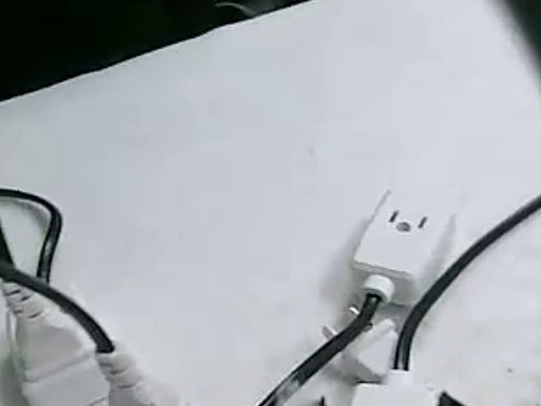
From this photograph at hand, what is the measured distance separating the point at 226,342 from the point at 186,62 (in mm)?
163

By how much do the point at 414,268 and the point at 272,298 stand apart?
0.051 metres

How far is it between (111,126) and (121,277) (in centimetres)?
8.6

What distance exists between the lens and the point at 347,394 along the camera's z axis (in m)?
0.251

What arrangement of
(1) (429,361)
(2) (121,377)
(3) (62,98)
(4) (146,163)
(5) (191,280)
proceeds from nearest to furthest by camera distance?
1. (2) (121,377)
2. (1) (429,361)
3. (5) (191,280)
4. (4) (146,163)
5. (3) (62,98)

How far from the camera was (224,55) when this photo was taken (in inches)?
15.16

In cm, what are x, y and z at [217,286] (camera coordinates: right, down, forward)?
(-1.9, 3.0, 28.8)

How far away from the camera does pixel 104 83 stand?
1.253 feet

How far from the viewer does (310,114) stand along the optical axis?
348 millimetres

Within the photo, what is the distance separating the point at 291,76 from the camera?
0.368m

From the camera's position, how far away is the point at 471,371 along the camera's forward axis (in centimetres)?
24.8

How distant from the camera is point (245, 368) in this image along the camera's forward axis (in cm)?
26.2

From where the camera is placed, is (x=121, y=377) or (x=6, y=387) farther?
(x=6, y=387)

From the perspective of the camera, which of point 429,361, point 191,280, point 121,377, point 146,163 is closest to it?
point 121,377

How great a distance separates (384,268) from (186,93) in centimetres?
14.1

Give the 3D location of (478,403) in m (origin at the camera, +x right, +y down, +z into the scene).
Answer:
(0.065, 0.062, 0.239)

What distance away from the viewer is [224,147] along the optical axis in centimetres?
33.9

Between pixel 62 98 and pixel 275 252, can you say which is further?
pixel 62 98

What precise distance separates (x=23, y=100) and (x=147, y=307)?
144mm

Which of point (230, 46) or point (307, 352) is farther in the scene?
point (230, 46)

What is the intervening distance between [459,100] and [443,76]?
0.019m

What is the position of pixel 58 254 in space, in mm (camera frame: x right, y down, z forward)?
(-80, 20, 312)

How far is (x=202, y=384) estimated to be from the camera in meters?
0.261
